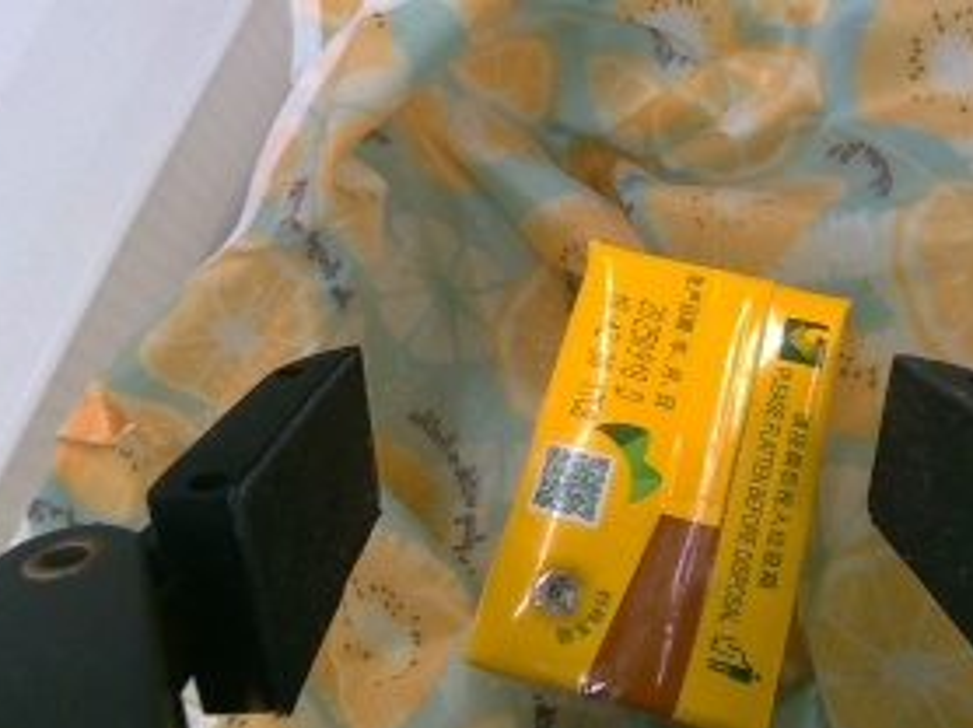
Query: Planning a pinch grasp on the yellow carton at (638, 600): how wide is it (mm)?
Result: That'd be about 38 mm.
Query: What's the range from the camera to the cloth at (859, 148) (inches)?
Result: Its depth is about 7.0 in.
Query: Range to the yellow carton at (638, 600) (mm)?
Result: 98 mm, roughly.
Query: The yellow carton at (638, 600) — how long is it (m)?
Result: It's about 0.061 m long.
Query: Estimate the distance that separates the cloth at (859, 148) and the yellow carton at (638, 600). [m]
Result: 0.132 m
